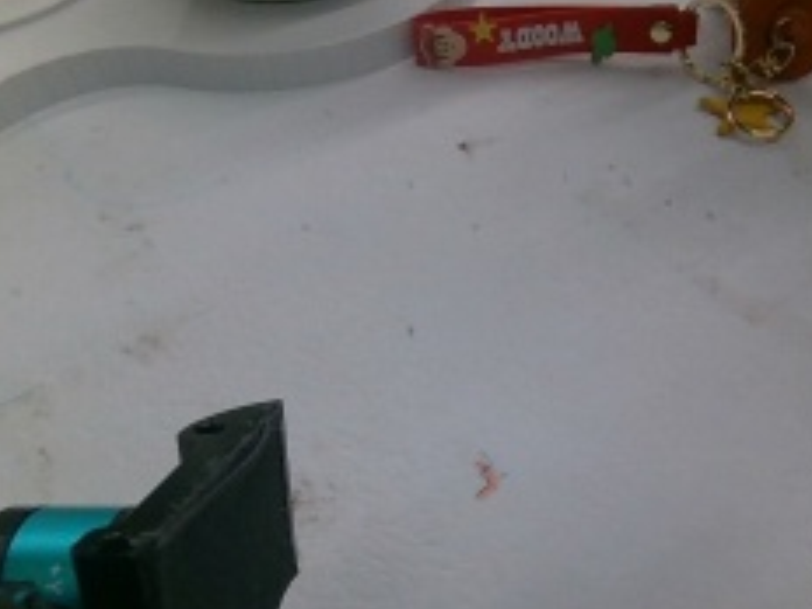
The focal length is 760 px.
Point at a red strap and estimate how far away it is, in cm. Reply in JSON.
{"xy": [474, 36], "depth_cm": 29.5}
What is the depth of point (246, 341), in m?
0.22
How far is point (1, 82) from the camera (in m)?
0.29
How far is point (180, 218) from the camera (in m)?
0.26
